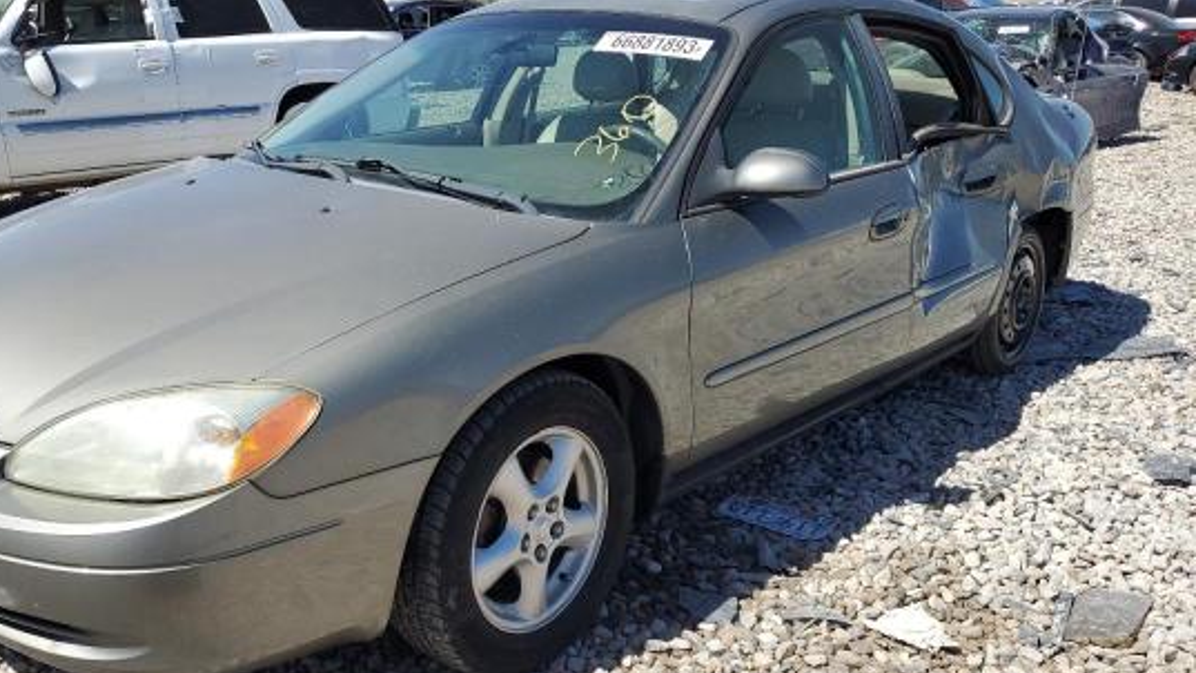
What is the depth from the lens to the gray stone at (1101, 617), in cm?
310.2
